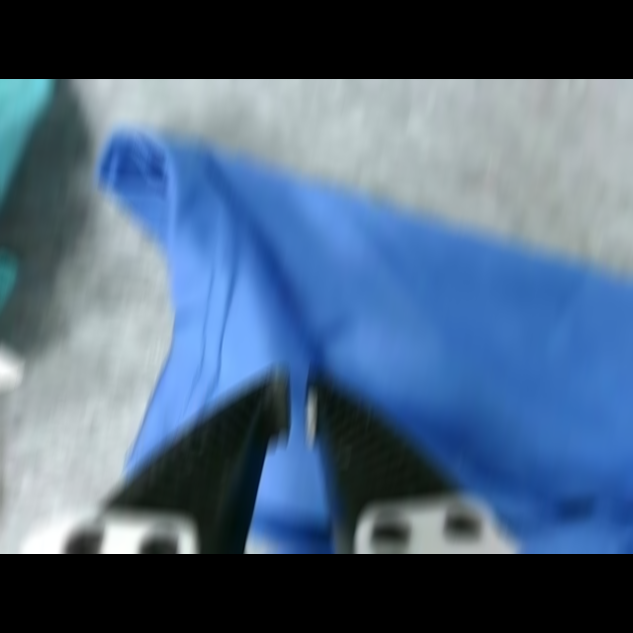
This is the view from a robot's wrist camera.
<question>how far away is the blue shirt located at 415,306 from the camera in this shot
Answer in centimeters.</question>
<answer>15.4</answer>
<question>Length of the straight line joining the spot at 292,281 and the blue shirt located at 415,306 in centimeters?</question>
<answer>4.3</answer>
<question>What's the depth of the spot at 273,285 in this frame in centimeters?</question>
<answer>14.7</answer>
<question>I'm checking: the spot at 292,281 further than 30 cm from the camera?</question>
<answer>No.</answer>
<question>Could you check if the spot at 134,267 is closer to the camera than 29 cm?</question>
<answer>Yes.</answer>
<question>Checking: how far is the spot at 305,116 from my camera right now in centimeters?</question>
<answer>15.4</answer>
